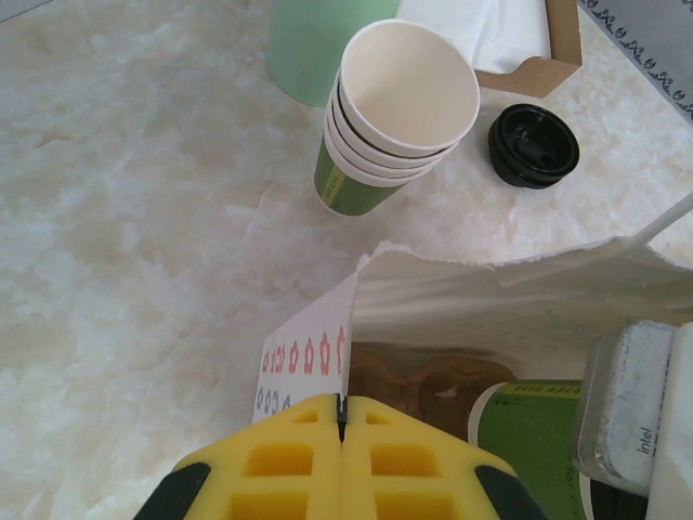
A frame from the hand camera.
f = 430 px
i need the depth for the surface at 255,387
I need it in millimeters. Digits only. 338
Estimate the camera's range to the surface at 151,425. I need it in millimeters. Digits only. 315
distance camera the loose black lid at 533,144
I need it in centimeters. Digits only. 43.8
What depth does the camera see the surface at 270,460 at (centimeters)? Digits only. 7.2
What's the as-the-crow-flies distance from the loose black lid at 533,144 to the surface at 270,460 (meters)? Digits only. 0.450
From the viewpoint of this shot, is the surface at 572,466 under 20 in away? Yes
